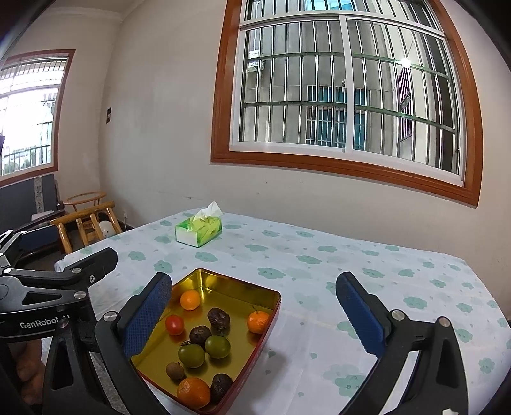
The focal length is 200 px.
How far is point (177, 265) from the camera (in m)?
0.454
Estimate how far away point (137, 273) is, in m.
0.395
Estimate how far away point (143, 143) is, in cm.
142.5
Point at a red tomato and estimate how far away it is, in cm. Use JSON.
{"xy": [174, 324], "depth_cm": 25.1}
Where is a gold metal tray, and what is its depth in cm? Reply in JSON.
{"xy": [224, 284], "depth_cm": 35.3}
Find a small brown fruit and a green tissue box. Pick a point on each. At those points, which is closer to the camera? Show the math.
Small brown fruit: at (175, 370), depth ~ 17.9 cm
Green tissue box: at (199, 230), depth ~ 55.2 cm
Compare the depths: 17.9 < 55.2
Closer to the camera: small brown fruit
